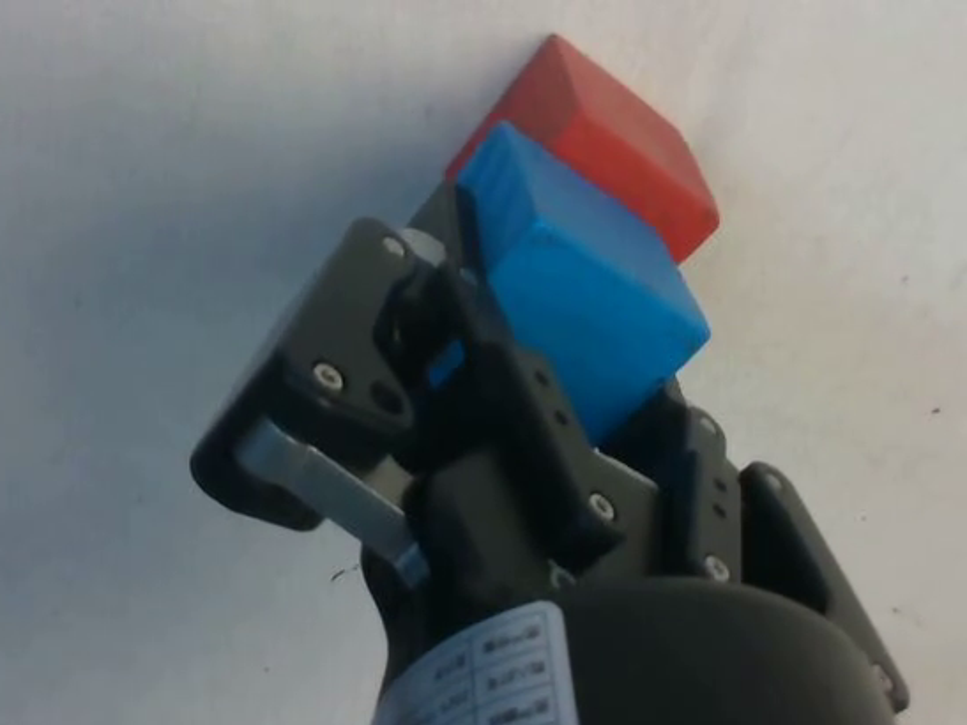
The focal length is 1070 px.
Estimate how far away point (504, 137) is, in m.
0.25
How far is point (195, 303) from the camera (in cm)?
34.0
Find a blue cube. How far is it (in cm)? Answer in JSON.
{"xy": [587, 283], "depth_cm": 21.6}
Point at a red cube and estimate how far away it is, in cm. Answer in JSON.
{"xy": [564, 101], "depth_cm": 26.1}
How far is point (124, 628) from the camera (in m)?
0.44
